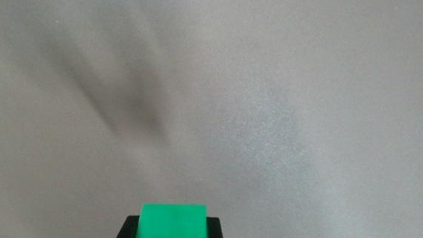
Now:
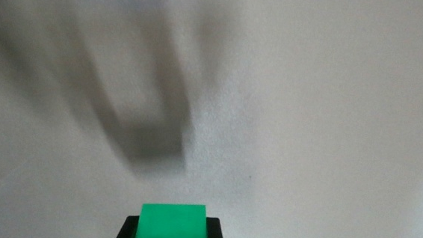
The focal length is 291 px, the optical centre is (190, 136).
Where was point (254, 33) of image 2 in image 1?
[347, 216]
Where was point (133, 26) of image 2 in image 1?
[281, 230]
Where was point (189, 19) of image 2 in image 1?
[309, 220]
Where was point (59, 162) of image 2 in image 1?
out of view
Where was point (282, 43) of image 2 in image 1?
[365, 216]
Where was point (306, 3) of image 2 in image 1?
[373, 197]
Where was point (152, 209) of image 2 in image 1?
moved
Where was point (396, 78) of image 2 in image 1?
out of view
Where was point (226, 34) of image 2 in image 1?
[331, 221]
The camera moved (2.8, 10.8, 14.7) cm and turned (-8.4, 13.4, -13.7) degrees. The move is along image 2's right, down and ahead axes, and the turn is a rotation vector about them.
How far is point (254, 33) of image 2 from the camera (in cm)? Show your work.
Same point in image 1: (347, 216)
Lens distortion: small
With the camera's turn undone = (347, 216) rotated by (8.4, -13.4, 13.7) degrees = (249, 190)
Parallax in y = 190 - 33 = 157 px
Pixels from centre = 190 - 136 = 54 px
Depth = (focal length * move down - pixels from centre * move ahead) / parallax = (291 * 10.8 - 54 * 14.7) / 157 = (3142.8 - 793.8) / 157 = 2349 / 157 = 15.0 cm
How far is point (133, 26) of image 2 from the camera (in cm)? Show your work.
Same point in image 1: (281, 230)
Lens distortion: small
With the camera's turn undone = (281, 230) rotated by (8.4, -13.4, 13.7) degrees = (191, 192)
Parallax in y = 192 - 26 = 166 px
Pixels from centre = 192 - 136 = 56 px
Depth = (focal length * move down - pixels from centre * move ahead) / parallax = (291 * 10.8 - 56 * 14.7) / 166 = (3142.8 - 823.2) / 166 = 2319.6 / 166 = 14.0 cm
